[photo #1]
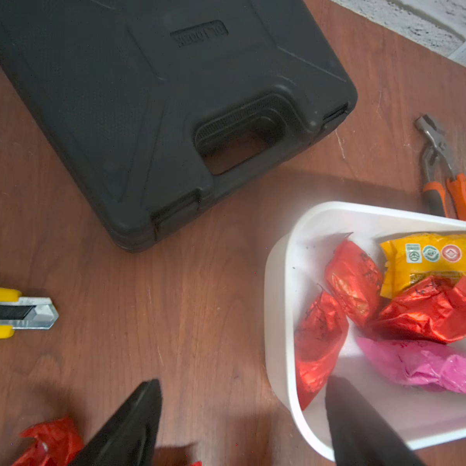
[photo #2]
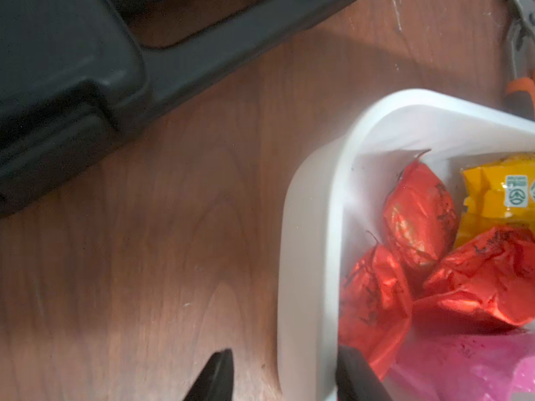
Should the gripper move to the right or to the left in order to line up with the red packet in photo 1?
right

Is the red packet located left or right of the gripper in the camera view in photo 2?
right

